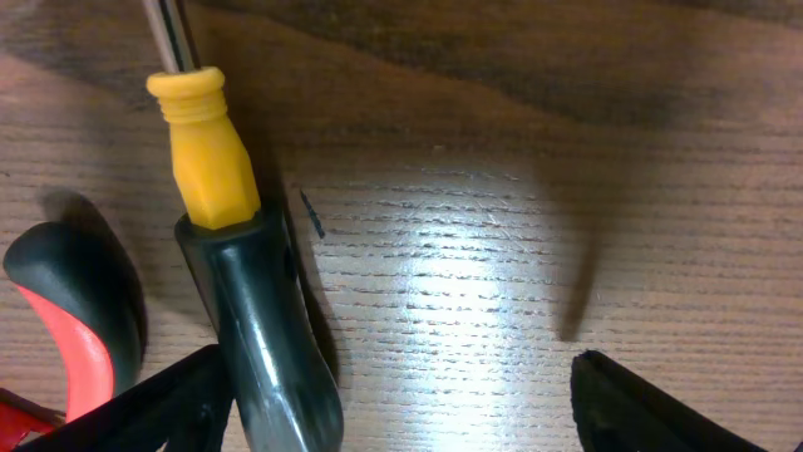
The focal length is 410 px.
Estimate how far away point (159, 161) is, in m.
0.078
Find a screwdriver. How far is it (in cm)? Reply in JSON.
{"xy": [230, 230], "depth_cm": 6.8}
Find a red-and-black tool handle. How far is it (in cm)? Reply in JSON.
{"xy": [68, 274], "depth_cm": 7.7}
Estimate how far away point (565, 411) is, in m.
0.118
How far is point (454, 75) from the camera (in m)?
0.070
